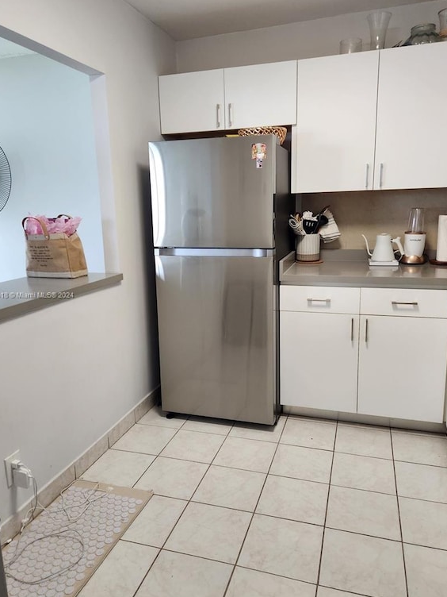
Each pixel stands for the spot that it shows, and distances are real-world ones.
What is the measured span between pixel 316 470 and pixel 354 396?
1.72ft

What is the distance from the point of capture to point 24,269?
344 centimetres

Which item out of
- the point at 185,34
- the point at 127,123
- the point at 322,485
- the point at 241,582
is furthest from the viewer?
the point at 185,34

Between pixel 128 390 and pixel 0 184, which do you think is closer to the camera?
pixel 128 390

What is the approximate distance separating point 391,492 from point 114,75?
7.95 feet

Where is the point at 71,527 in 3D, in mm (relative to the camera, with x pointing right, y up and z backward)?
(-615, -927, -1804)

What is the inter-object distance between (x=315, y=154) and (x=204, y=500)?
6.23 ft

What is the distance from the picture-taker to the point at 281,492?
1984 mm

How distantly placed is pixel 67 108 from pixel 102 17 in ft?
3.22

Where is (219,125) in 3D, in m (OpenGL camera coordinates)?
(-0.03, 1.02, -2.63)

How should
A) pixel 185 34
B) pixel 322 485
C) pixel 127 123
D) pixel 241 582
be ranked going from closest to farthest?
pixel 241 582 → pixel 322 485 → pixel 127 123 → pixel 185 34

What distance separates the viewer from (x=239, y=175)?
229 cm

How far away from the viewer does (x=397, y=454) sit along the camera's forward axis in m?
2.25

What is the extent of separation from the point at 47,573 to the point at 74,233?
1435mm

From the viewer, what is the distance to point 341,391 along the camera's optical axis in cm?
249

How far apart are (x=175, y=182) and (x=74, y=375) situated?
1134 mm

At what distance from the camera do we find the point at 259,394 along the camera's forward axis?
2507 mm

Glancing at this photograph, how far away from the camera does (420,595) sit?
145 centimetres

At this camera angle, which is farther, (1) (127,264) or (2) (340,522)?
(1) (127,264)

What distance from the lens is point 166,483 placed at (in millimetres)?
2080

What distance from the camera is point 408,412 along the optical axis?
2403 millimetres

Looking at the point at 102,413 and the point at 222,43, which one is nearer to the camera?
the point at 102,413

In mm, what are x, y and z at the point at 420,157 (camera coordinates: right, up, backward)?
(1058, 755, -2374)
